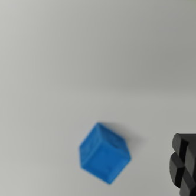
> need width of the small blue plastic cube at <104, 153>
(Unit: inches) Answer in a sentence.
From the image, the width of the small blue plastic cube at <104, 153> is estimated at 2.9 inches.
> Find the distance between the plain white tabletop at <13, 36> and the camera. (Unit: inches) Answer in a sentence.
The range from the camera to the plain white tabletop at <13, 36> is 17.1 inches.
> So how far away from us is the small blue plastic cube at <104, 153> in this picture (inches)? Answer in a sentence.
The small blue plastic cube at <104, 153> lies at roughly 17.0 inches from the camera.
